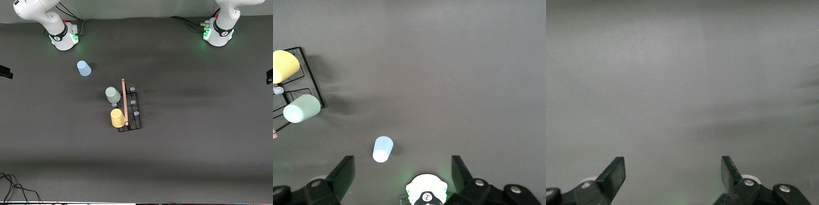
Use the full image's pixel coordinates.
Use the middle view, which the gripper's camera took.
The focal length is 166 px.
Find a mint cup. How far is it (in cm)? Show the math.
Pixel: (301, 108)
Endpoints: (296, 98), (306, 119)
Apparent size = sqrt((306 - 296)^2 + (119 - 98)^2) = 23 px
Real size ≈ 7.0 cm
Distance from the camera = focal length * real size / apparent size = 166 * 7.0 / 23 = 50.5 cm
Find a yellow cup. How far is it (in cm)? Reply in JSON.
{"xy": [283, 66], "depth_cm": 45.8}
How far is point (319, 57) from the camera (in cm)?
57.5
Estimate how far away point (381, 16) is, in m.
0.528
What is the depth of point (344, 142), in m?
0.693
